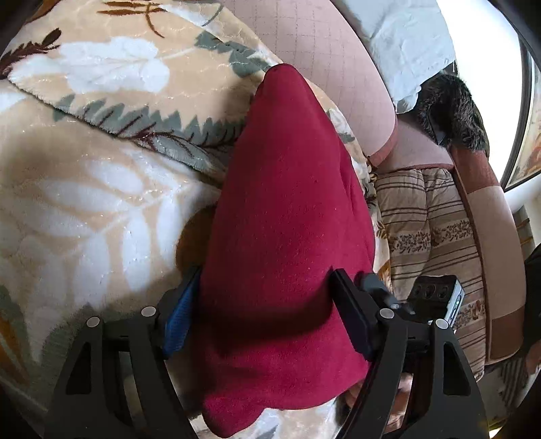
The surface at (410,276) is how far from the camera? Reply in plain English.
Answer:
Measured from the camera, the surface at (410,276) is 18.4 in away.
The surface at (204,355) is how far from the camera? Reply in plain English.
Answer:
Measured from the camera, the surface at (204,355) is 3.4 in away.
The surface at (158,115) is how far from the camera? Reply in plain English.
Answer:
Measured from the camera, the surface at (158,115) is 4.3 in away.
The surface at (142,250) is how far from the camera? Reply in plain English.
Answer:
Measured from the camera, the surface at (142,250) is 3.6 in away.
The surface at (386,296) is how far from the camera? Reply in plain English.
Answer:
Measured from the camera, the surface at (386,296) is 6.1 in away.
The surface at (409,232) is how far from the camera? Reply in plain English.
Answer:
Measured from the camera, the surface at (409,232) is 19.5 in away.
